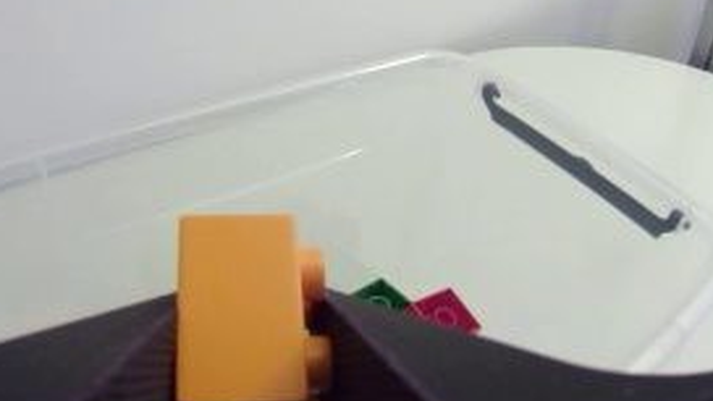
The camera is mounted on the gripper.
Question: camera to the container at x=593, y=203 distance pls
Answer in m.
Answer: About 0.257 meters.

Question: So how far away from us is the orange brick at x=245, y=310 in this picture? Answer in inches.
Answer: I'd estimate 3.5 inches.

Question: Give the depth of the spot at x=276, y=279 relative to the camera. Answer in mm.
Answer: Approximately 91 millimeters.

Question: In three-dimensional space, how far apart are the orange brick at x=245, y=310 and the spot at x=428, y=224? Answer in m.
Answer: I get 0.266 meters.

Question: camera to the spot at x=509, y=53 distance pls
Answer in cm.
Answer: 75.4 centimeters or so.

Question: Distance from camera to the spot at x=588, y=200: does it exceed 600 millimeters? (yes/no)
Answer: no

